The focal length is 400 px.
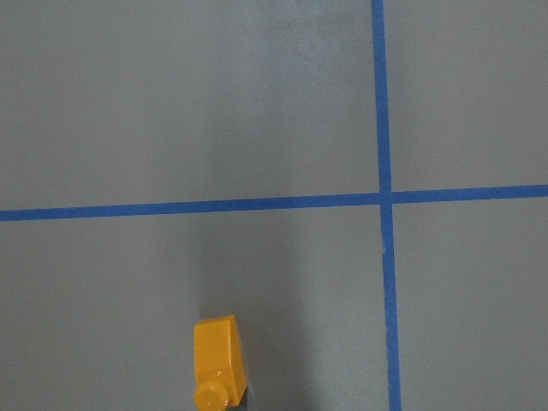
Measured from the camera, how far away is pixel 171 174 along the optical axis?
1.159 feet

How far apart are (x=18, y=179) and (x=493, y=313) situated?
0.43 m

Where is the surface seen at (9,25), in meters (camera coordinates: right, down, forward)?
(-0.250, -0.169, 0.370)

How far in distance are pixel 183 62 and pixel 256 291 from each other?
0.21 meters

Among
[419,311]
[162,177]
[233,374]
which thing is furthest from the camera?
[162,177]

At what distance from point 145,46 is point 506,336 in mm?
395

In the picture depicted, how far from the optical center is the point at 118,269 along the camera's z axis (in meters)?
0.36

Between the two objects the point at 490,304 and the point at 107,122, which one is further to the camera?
the point at 107,122

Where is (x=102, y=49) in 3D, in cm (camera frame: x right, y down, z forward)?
(-15.7, -14.1, 36.0)

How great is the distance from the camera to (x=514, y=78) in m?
0.32

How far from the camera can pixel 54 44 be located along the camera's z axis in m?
0.36

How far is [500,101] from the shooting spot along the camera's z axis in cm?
32.3

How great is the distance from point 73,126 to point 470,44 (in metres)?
0.35

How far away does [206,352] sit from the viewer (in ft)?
1.04

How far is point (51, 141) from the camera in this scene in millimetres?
365

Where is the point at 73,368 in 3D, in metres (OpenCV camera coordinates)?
(-0.185, 0.151, 0.361)

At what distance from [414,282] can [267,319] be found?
0.13 m

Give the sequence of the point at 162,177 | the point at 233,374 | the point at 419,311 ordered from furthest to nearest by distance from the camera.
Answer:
the point at 162,177
the point at 419,311
the point at 233,374

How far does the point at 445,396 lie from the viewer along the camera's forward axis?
326 millimetres

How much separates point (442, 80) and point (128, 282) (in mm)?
323

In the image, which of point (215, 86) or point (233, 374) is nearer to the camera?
point (233, 374)

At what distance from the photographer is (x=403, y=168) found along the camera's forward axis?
33.1 cm
